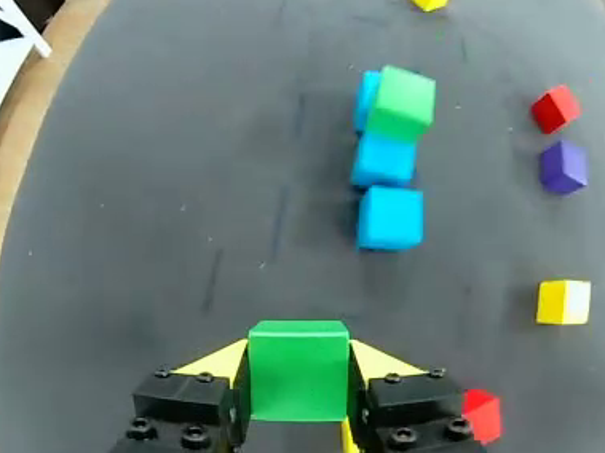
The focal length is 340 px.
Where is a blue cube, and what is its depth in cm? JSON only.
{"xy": [390, 225], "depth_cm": 17.7}
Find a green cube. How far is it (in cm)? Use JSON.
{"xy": [401, 114], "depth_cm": 16.1}
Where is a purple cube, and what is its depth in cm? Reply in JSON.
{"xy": [564, 161], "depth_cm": 19.3}
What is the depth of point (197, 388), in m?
0.07
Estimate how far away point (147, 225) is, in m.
0.20
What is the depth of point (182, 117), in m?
0.22
